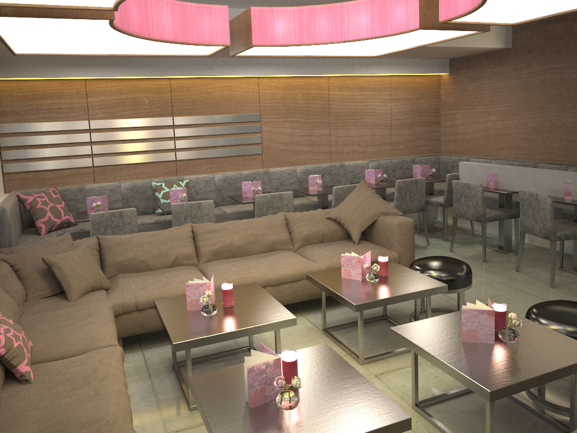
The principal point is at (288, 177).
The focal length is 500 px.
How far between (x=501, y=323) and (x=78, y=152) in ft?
15.0

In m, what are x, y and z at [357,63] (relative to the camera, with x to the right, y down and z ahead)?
(0.89, -1.46, 6.43)

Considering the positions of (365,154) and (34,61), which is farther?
(365,154)

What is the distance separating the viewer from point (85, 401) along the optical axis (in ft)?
6.48

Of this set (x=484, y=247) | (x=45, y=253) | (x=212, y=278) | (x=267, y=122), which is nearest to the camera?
(x=212, y=278)

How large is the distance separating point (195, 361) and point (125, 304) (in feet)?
1.85

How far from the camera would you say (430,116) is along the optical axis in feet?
23.6

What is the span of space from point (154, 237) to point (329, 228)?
4.71 feet

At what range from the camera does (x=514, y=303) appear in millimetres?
3771

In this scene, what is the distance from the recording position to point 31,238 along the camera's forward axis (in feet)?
15.3

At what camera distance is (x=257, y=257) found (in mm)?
3883

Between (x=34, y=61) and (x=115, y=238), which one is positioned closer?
(x=115, y=238)

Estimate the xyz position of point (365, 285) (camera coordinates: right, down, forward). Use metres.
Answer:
(0.48, 0.68, 3.11)

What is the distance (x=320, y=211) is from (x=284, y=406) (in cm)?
257

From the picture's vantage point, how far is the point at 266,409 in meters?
1.84

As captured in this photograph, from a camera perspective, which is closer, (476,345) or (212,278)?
(476,345)

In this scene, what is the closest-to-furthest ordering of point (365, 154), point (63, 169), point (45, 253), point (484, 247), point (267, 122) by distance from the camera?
1. point (45, 253)
2. point (484, 247)
3. point (63, 169)
4. point (267, 122)
5. point (365, 154)

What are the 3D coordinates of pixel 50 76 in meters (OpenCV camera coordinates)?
(-2.42, -1.03, 5.07)

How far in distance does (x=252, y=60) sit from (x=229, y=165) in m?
1.29

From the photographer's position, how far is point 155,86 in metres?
5.66

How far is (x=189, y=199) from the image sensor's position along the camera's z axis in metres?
5.75

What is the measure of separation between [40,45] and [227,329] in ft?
5.81

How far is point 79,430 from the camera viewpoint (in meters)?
1.79
